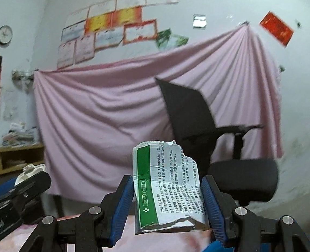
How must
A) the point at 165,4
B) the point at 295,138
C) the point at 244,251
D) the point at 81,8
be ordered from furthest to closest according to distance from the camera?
the point at 81,8
the point at 165,4
the point at 295,138
the point at 244,251

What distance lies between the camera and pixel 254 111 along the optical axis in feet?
3.335

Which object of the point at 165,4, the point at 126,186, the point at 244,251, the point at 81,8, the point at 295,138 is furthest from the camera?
the point at 81,8

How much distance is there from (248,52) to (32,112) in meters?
1.940

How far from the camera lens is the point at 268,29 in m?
1.056

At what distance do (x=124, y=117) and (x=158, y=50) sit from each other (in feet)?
1.828

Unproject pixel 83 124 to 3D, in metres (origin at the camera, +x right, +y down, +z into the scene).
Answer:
(-0.511, -0.015, 1.118)

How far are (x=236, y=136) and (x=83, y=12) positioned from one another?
1.768 m

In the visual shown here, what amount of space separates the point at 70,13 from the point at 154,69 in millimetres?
1249

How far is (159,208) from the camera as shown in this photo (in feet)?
0.307

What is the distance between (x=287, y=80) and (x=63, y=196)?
6.787ft

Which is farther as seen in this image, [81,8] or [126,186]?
[81,8]

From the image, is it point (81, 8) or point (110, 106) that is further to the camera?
point (81, 8)

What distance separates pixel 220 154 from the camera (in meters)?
1.032

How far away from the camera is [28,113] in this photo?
49.93 inches

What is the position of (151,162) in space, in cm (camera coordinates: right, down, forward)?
(-0.3, 2.6, 11.8)

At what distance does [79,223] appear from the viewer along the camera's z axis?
2.41 inches

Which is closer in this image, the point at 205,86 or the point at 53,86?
the point at 205,86

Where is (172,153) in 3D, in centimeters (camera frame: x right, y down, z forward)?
(1.3, 2.0, 12.1)

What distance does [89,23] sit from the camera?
1.251m

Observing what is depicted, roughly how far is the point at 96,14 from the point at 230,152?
5.437 ft

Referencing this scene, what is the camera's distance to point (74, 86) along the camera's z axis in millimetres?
1148

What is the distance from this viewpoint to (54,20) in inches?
52.07
